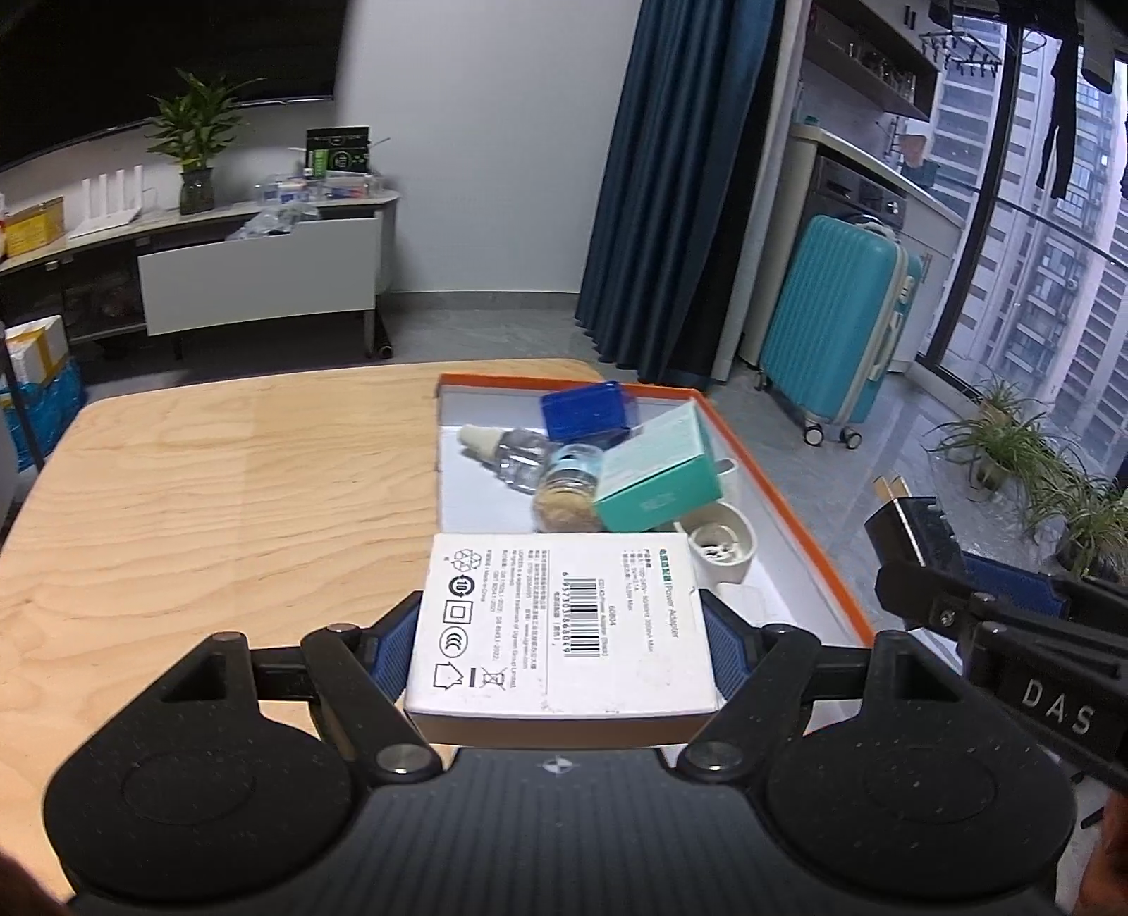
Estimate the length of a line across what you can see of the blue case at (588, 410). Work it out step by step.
Real size ≈ 3.8 cm
Endpoints: (584, 385), (594, 439)
Size in pixels = √((594 - 584)² + (439 - 385)²) = 55 px
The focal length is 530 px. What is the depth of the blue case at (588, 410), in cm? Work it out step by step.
Depth = focal length × real size / size in pixels = 530 × 3.8 / 55 = 36.6 cm
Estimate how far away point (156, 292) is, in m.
0.895
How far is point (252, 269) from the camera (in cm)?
99.1
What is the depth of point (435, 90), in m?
1.244
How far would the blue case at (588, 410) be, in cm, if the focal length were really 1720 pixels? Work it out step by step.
Depth = focal length × real size / size in pixels = 1720 × 3.8 / 55 = 118.8 cm
